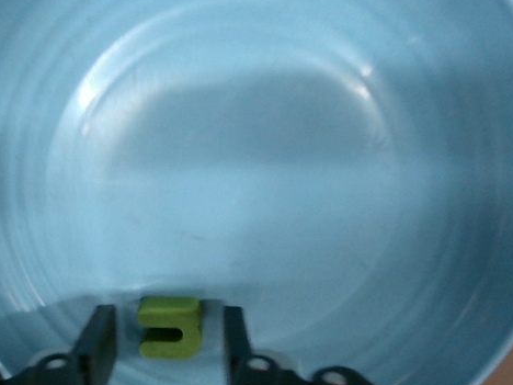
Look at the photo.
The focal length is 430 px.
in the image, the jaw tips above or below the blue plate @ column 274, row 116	Below
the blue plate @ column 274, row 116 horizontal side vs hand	Right
